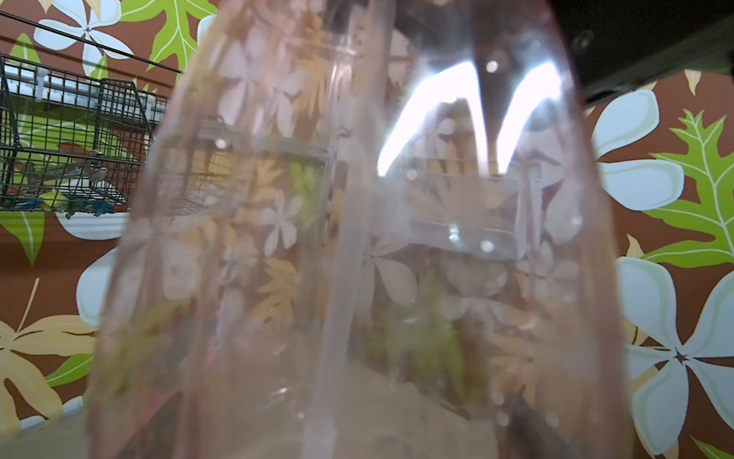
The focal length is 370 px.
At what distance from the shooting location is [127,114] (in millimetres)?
457

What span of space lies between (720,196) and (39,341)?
2.944ft

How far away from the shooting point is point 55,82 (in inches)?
15.21

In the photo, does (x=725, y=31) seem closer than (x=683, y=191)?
Yes

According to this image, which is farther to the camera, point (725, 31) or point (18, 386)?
point (18, 386)

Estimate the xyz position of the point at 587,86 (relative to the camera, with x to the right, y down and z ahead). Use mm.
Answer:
(56, -34, 97)

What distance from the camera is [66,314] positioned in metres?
0.479

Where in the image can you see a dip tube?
[335, 338]

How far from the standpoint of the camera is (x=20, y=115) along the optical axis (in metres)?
0.387

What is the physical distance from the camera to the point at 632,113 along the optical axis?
553 mm

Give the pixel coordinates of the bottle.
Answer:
(364, 223)

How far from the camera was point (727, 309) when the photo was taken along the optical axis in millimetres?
518

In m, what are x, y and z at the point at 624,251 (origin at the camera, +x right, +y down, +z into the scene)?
(0.376, 0.028, 0.572)

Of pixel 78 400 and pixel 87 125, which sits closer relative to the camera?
pixel 87 125

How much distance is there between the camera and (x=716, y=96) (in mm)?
505

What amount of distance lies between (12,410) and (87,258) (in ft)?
0.619

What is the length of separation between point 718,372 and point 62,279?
0.868 metres

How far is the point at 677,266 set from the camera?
21.28 inches

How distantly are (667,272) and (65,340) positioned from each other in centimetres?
82.7
